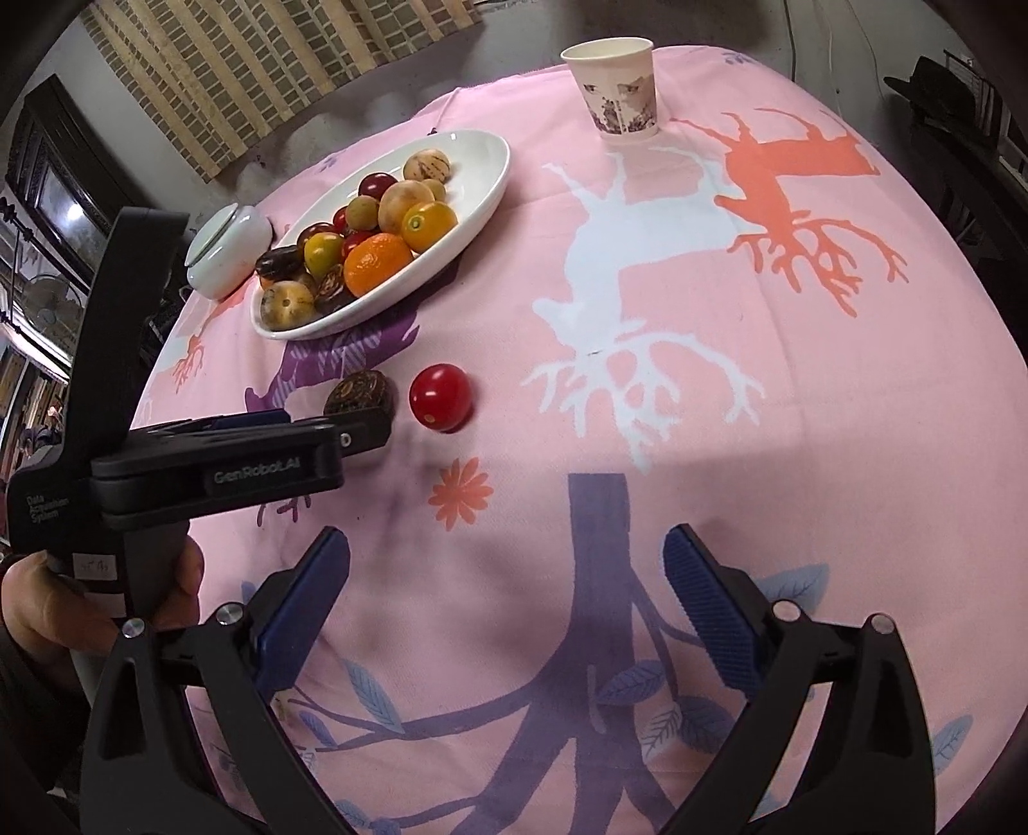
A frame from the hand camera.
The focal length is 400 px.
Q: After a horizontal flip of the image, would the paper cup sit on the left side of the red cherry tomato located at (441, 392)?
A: Yes
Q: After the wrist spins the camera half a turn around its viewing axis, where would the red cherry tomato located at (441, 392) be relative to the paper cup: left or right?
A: Right
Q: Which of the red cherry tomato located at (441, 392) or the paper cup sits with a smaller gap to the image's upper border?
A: The paper cup
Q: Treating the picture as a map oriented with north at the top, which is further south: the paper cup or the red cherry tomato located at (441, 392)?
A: The red cherry tomato
